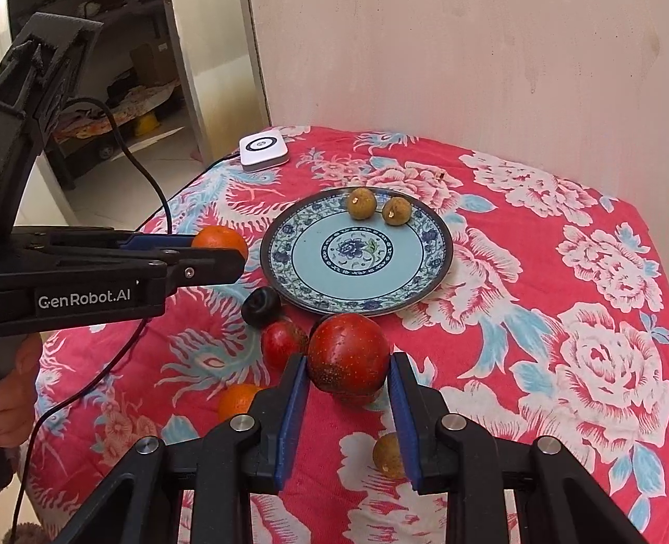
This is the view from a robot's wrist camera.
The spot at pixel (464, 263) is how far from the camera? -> about 23.9cm
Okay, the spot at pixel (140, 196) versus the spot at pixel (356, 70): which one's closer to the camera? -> the spot at pixel (356, 70)
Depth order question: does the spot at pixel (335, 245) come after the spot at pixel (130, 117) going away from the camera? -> no
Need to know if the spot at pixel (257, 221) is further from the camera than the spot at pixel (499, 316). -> yes
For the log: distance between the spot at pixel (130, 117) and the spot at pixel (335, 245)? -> about 290.8cm
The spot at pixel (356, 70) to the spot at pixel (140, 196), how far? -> about 160.9cm
